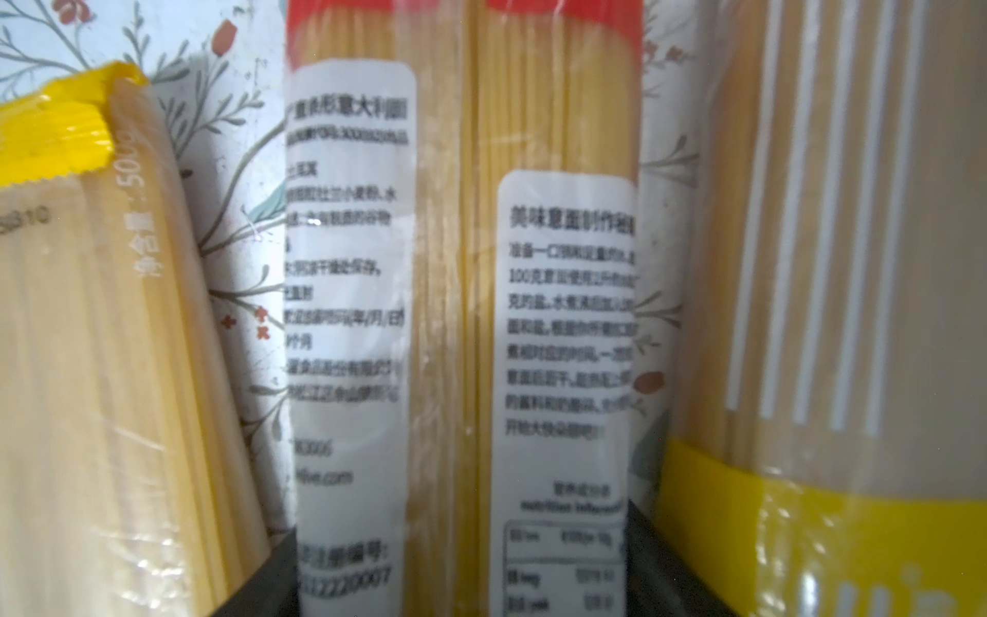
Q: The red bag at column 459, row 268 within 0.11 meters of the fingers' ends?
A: Yes.
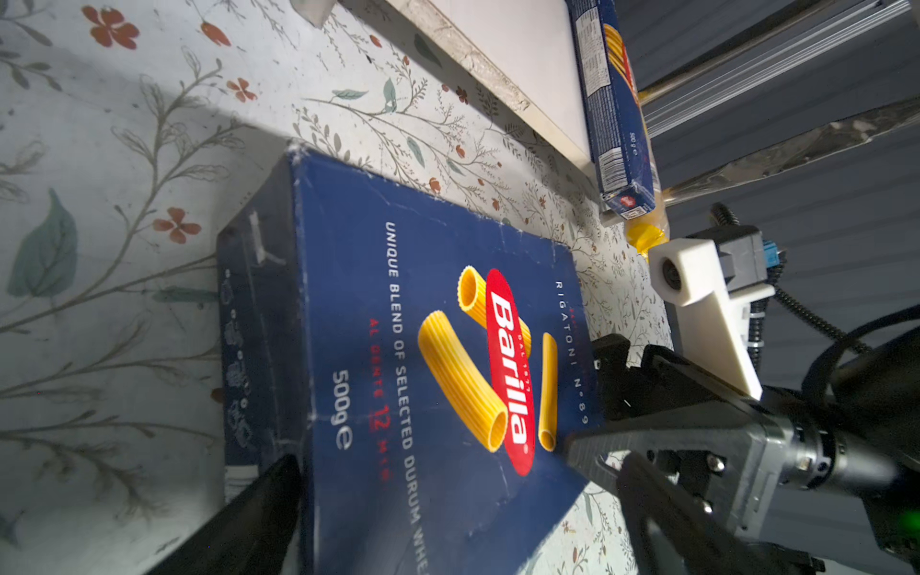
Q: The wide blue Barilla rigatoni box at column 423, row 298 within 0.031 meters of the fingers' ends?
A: No.
